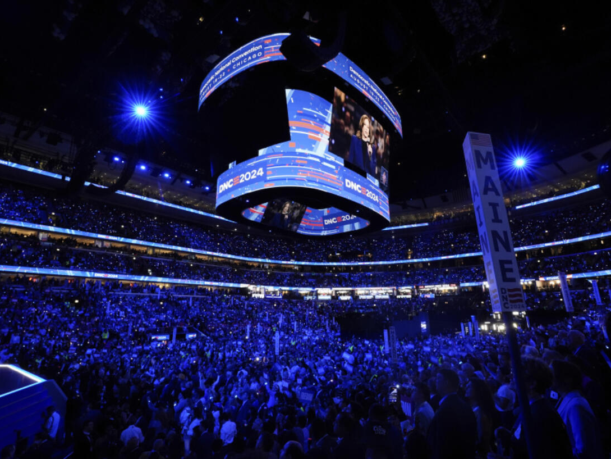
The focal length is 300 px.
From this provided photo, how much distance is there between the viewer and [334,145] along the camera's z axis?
434 inches

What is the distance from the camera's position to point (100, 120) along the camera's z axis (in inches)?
640

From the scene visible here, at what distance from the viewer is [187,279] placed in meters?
37.6

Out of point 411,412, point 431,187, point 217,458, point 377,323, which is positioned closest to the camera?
point 217,458

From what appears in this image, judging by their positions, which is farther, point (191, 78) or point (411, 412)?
point (191, 78)

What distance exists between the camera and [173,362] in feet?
46.3

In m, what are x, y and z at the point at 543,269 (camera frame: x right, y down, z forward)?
(27.61, 4.69, 35.52)

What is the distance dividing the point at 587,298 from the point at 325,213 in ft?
90.9

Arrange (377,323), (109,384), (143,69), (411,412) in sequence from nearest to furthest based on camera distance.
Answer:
1. (411,412)
2. (109,384)
3. (143,69)
4. (377,323)

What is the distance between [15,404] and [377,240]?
48650 millimetres

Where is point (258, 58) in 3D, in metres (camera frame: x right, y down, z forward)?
(-1.55, -5.67, 10.03)

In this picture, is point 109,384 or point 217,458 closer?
point 217,458

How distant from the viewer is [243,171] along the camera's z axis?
39.0 feet

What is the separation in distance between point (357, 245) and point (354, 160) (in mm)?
41643

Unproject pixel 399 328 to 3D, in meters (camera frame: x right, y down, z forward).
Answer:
(10.74, 11.40, 34.93)

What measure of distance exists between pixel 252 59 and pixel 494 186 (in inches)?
381

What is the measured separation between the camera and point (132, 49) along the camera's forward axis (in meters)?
11.3

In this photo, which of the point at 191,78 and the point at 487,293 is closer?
the point at 191,78

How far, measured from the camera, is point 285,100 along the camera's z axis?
11.2 metres

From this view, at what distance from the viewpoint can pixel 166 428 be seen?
6.57m

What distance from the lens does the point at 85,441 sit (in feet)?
17.2

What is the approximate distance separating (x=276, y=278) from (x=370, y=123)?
39315 mm

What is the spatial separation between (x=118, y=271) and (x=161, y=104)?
24105 millimetres
